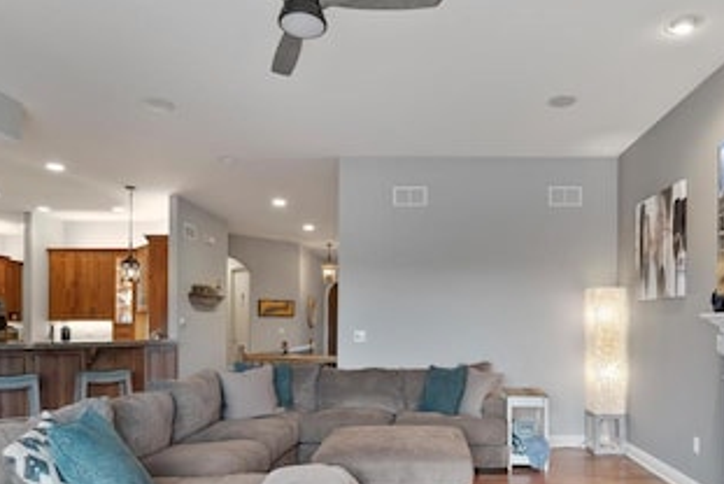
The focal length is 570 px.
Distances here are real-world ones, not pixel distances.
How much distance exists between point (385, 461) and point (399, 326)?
2573 mm

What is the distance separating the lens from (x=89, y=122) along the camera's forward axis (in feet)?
17.8

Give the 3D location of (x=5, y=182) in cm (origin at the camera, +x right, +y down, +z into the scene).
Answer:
(-430, -62, 781)

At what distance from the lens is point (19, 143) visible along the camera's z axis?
6028 mm

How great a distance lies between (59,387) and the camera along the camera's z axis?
631cm

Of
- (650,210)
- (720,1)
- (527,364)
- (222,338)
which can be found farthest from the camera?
(222,338)

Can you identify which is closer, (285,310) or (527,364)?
(527,364)

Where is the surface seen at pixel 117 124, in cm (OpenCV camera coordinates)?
(-205, -94, 542)

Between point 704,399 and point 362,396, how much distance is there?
2.89 meters

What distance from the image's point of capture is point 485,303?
5716mm

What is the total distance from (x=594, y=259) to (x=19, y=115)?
531 centimetres

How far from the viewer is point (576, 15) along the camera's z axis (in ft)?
10.6

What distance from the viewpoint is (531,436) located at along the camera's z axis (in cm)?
468

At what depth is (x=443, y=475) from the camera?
10.4 ft

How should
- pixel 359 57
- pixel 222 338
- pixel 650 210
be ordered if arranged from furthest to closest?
pixel 222 338 > pixel 650 210 > pixel 359 57

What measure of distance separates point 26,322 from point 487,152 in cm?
782

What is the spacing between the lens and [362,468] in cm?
330

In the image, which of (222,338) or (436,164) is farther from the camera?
(222,338)

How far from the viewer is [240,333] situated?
11.1 meters

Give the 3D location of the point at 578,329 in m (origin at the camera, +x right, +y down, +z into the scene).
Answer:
(2.26, 0.92, 5.54)

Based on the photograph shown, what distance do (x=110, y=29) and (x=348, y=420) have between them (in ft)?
10.5

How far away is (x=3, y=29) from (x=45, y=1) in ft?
1.80

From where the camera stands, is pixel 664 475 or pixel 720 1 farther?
pixel 664 475
